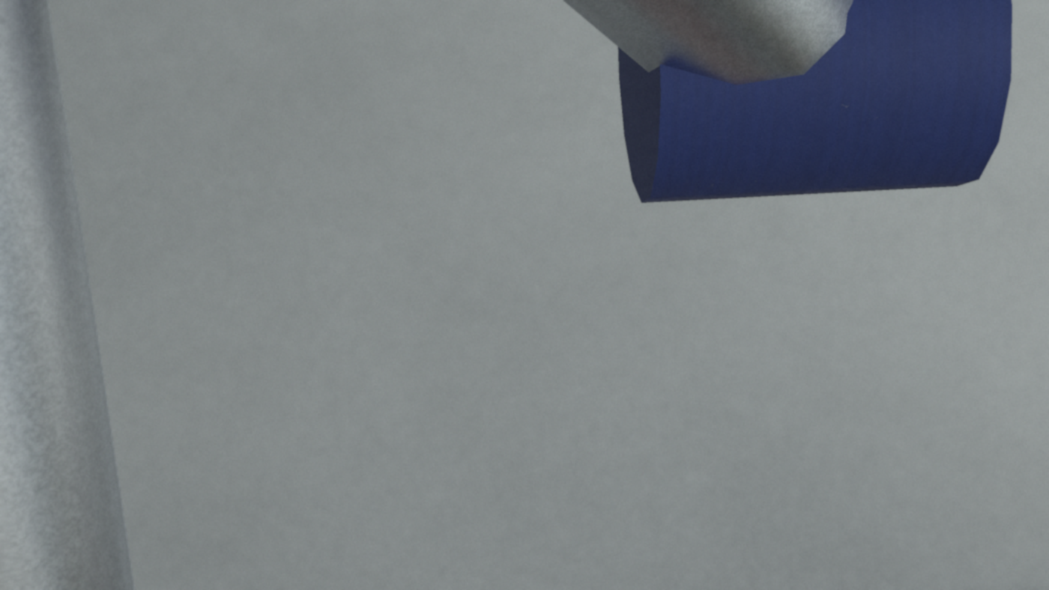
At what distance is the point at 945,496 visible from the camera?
510 millimetres

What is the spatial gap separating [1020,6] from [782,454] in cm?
25.8

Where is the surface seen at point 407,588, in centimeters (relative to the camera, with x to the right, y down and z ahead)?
(-3.5, 8.8, 48.6)

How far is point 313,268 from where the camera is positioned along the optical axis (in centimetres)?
57.1

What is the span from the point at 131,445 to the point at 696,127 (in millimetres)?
284

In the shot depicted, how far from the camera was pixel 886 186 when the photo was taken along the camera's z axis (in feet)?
1.05

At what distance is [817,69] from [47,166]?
148 mm

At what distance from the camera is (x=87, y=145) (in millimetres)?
610

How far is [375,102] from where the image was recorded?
62.8 cm

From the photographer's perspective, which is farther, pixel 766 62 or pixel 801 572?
pixel 801 572

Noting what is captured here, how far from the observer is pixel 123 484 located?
510mm

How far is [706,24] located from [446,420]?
0.27m

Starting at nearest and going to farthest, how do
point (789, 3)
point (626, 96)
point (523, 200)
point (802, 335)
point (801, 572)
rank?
point (789, 3), point (626, 96), point (801, 572), point (802, 335), point (523, 200)

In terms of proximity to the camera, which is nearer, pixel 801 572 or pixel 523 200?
pixel 801 572

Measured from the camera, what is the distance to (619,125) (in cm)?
62.1

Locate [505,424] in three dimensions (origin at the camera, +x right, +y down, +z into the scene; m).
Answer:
(-0.006, 0.042, 0.527)

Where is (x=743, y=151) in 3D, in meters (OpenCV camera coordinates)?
(0.041, -0.027, 0.300)

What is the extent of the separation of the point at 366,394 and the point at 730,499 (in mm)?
123

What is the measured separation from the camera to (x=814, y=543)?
1.635 feet

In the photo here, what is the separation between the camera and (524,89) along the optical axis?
0.63 meters

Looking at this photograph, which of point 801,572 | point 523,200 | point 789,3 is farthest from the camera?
point 523,200

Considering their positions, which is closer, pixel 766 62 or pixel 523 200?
pixel 766 62

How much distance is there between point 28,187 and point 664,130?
13.4 centimetres
